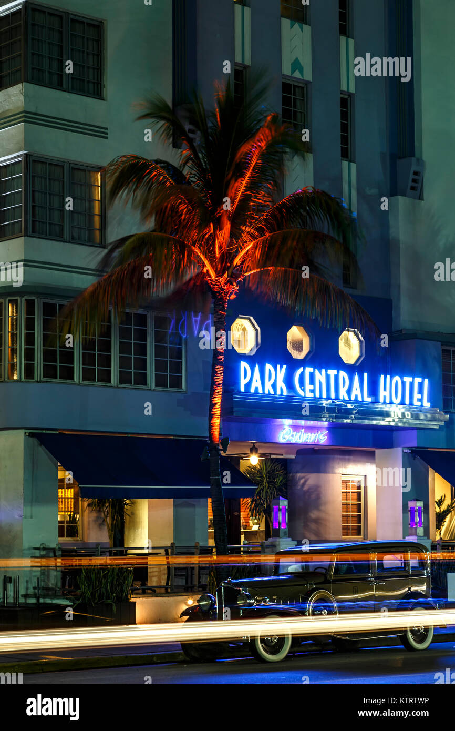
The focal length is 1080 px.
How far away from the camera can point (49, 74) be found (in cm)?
2597

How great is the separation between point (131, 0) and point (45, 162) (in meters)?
5.07

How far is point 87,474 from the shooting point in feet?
78.9

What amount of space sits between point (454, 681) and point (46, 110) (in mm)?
17224

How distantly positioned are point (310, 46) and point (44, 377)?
13.7 meters

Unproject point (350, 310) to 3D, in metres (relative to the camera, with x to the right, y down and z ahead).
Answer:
(2.79, -1.26, 24.64)

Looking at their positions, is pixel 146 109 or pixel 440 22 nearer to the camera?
pixel 146 109

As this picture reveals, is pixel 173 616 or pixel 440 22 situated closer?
pixel 173 616

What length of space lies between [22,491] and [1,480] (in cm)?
81

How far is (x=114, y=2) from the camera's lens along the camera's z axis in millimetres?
27109

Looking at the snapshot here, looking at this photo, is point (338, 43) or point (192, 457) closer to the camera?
point (192, 457)

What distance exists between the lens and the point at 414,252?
3316 cm

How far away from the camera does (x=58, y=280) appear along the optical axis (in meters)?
25.4

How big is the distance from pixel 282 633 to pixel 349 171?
1900cm

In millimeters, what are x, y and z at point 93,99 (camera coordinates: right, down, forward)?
(-3287, -6516, 26500)

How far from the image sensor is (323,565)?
17906 mm

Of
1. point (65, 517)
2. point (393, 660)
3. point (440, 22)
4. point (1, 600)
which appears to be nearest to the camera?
point (393, 660)

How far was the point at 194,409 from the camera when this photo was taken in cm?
2738

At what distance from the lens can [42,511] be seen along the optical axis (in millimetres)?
24531

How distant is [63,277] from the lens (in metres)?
25.5

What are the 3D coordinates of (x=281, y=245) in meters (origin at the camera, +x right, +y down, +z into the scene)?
(1.17, -2.59, 23.44)

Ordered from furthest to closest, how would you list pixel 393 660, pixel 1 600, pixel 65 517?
pixel 65 517 > pixel 1 600 > pixel 393 660

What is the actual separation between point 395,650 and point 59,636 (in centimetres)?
563
